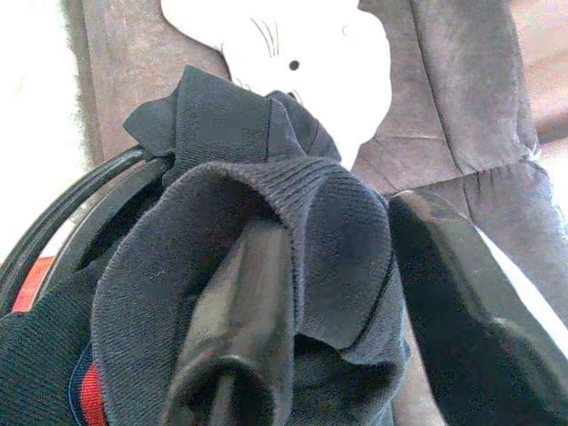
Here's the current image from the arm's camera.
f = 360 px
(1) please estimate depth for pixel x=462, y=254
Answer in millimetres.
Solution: 67
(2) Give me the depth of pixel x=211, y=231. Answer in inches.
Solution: 3.9
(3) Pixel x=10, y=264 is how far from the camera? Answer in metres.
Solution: 0.148
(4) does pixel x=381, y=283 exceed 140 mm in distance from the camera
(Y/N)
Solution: N
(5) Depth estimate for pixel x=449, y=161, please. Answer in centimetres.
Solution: 84.6
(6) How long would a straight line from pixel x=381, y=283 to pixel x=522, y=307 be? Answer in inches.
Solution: 2.0
